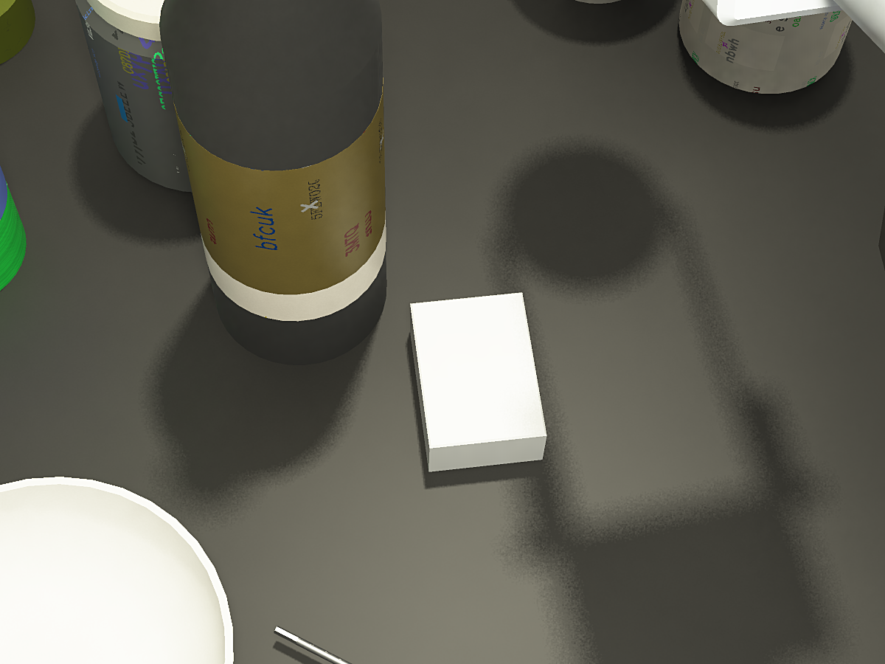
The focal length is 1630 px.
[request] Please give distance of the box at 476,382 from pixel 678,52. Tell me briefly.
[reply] The box at 476,382 and pixel 678,52 sit about 22 centimetres from each other.
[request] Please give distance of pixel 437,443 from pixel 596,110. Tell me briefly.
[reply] Pixel 437,443 and pixel 596,110 sit about 20 centimetres from each other.
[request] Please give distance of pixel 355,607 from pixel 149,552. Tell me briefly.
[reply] Pixel 355,607 and pixel 149,552 sit about 9 centimetres from each other.
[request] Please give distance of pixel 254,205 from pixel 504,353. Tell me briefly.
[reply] Pixel 254,205 and pixel 504,353 sit about 14 centimetres from each other.
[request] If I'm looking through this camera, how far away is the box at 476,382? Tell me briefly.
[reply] In camera coordinates, the box at 476,382 has a depth of 67 centimetres.
